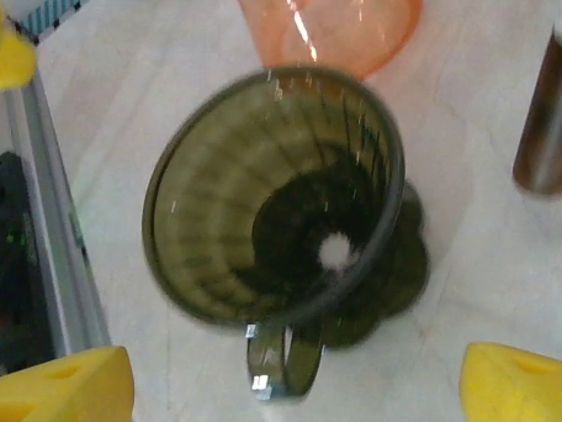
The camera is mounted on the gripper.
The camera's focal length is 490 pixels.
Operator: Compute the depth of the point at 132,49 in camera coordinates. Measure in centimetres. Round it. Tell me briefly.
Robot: 40 cm from the camera.
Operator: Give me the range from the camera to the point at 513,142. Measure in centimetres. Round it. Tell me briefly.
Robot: Looks like 23 cm.
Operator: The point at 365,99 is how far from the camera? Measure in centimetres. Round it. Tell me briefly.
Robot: Roughly 17 cm.
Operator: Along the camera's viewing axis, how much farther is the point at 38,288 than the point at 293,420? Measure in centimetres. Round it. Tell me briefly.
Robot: Close to 10 cm.
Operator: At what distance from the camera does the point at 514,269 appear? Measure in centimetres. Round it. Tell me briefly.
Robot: Approximately 21 cm.
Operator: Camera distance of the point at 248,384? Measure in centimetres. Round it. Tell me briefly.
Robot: About 24 cm.
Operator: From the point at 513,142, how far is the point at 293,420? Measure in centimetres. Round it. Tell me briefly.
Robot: Around 16 cm, point to point.
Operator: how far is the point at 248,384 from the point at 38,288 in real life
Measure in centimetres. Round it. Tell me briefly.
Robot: Approximately 17 cm.
